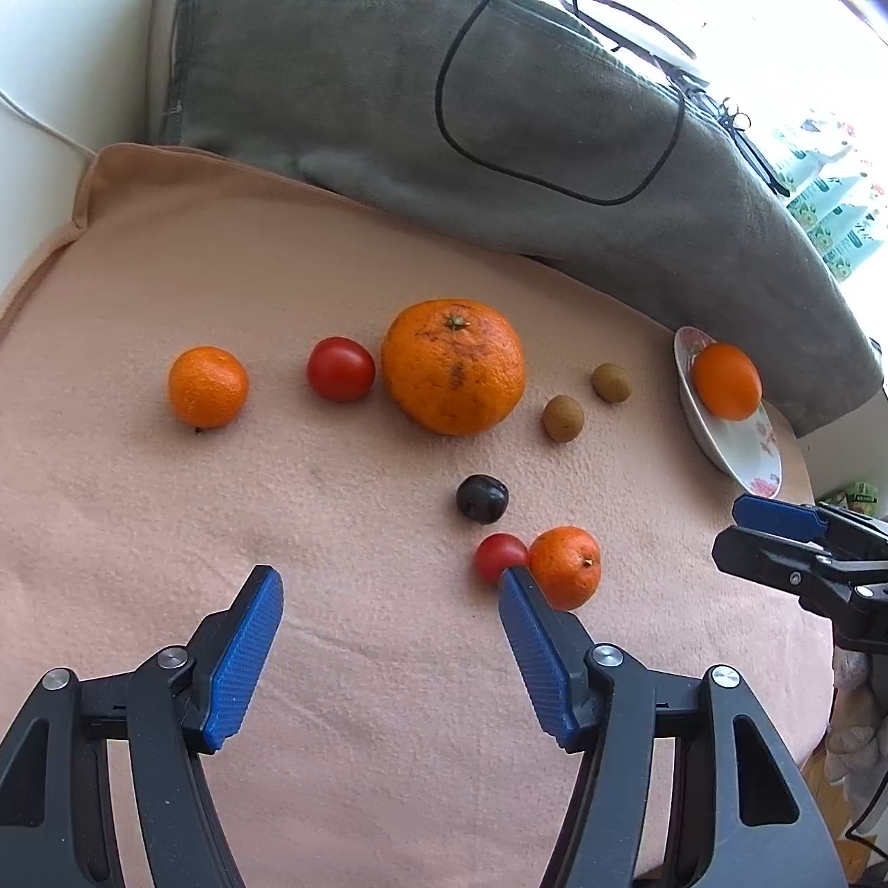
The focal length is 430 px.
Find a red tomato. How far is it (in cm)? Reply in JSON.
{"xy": [339, 369], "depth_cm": 19.0}
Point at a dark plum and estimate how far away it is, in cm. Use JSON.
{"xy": [481, 497], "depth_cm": 19.0}
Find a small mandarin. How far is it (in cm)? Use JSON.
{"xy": [207, 385], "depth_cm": 16.0}
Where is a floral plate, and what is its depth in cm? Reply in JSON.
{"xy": [742, 452], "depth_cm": 30.6}
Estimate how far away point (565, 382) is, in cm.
26.3
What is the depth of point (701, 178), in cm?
19.0
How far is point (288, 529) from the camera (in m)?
0.173
